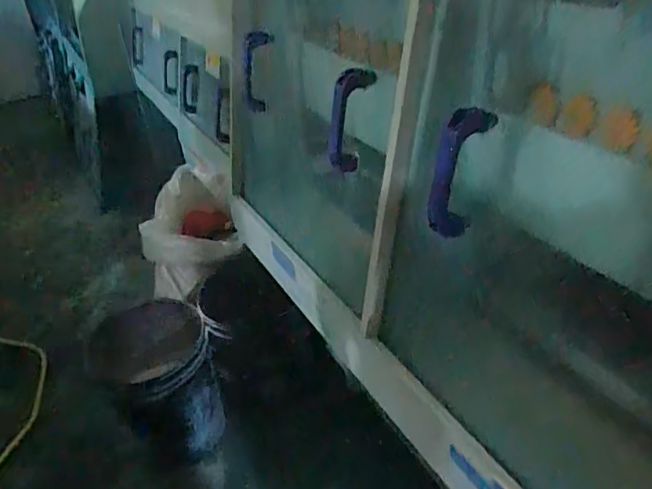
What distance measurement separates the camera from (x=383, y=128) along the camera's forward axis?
0.809 metres

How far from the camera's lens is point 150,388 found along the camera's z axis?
121.5 centimetres

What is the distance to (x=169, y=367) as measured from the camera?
1233 millimetres

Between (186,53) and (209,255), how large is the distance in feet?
1.777

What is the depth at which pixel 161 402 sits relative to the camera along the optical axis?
1231mm

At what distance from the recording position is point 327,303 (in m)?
0.905

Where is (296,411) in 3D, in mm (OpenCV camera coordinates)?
(-59, 336, 1064)

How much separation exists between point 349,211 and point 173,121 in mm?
833

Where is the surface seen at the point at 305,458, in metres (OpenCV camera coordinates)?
(-0.040, 0.414, 1.018)

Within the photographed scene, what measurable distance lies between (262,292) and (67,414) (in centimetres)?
52.1

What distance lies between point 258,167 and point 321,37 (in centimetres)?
73.5

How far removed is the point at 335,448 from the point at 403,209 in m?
0.510

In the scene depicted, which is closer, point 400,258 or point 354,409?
point 400,258

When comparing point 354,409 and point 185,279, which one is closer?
point 354,409

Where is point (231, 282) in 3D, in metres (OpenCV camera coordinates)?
(-0.247, 0.099, 1.377)

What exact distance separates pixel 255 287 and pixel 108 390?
0.406m

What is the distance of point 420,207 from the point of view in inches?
27.52

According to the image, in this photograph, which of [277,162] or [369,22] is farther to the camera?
[277,162]

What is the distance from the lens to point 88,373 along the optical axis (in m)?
1.219

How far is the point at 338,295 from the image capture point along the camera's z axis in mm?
893

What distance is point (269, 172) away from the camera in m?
1.329

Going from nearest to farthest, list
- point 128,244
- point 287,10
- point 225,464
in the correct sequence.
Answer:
1. point 287,10
2. point 225,464
3. point 128,244

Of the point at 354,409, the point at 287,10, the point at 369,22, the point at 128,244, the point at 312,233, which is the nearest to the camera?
the point at 287,10
